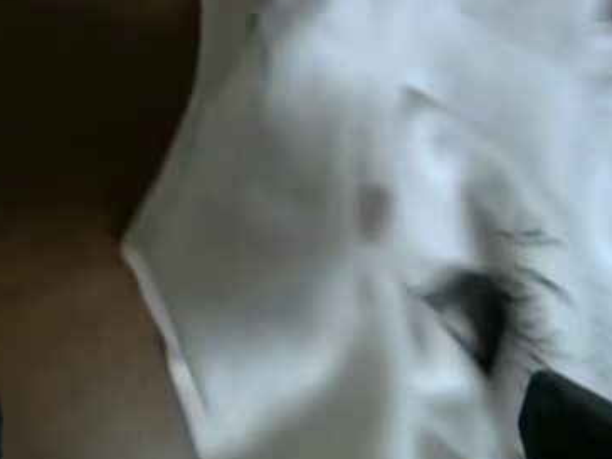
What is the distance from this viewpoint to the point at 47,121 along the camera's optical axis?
17.8cm

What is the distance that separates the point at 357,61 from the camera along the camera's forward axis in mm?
224

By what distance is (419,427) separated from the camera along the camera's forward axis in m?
0.22

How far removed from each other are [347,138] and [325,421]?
0.358 ft

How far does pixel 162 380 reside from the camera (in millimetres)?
188

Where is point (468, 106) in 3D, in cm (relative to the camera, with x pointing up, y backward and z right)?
(5.4, -24.5, 7.0)

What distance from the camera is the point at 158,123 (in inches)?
7.59

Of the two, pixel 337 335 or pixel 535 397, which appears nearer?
pixel 535 397

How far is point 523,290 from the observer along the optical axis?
24.5 centimetres

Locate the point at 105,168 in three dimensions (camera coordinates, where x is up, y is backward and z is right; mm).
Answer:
(21, -184, -70)

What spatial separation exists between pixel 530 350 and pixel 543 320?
0.047ft

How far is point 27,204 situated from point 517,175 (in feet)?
0.66

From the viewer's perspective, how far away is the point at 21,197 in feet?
0.57

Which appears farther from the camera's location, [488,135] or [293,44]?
[488,135]

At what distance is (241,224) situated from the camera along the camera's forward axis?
202 millimetres

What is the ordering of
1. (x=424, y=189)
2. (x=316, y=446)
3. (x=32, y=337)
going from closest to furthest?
(x=32, y=337) < (x=316, y=446) < (x=424, y=189)

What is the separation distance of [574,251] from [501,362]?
62 mm

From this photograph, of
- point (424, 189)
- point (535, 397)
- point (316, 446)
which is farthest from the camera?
point (424, 189)

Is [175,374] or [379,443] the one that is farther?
[379,443]

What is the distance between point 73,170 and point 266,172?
0.07 metres

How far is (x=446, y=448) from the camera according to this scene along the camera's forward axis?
0.23 metres

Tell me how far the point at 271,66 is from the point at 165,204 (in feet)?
0.22

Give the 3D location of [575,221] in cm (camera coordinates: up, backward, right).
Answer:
(0.4, -26.0, 12.1)
